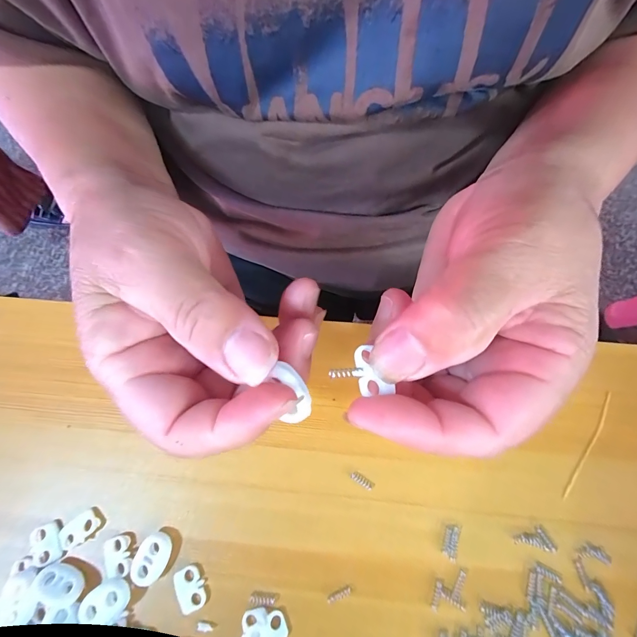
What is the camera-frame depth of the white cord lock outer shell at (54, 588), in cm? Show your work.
Opposite edges: (30, 586), (84, 586)
True size across the view ≈ 2.5 cm
Apparent size = 84 - 30 = 54 px
Focal length ≈ 340 px
Distance = focal length * true size / apparent size = 340 * 2.5 / 54 = 15.7 cm
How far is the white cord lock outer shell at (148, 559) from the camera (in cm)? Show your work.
Opposite edges: (165, 532), (137, 586)
True size across the view ≈ 2.9 cm
Apparent size = sqrt((165 - 137)^2 + (586 - 532)^2) = 61 px
Distance = focal length * true size / apparent size = 340 * 2.9 / 61 = 16.2 cm
